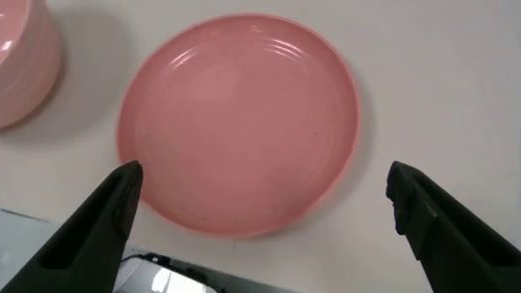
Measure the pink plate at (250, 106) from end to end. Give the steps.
Real span ≈ 17.5 cm
Edges: (169, 220), (307, 29)
Span in pixels = sqrt((307 - 169)^2 + (220 - 29)^2) = 236 px
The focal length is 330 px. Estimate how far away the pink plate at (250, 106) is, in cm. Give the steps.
Depth = focal length * real span / span in pixels = 330 * 17.5 / 236 = 24.5 cm
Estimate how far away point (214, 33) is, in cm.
26.7
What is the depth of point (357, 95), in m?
0.221
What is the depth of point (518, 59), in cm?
23.0
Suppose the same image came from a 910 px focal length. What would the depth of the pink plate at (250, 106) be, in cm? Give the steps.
Depth = focal length * real span / span in pixels = 910 * 17.5 / 236 = 67.5 cm
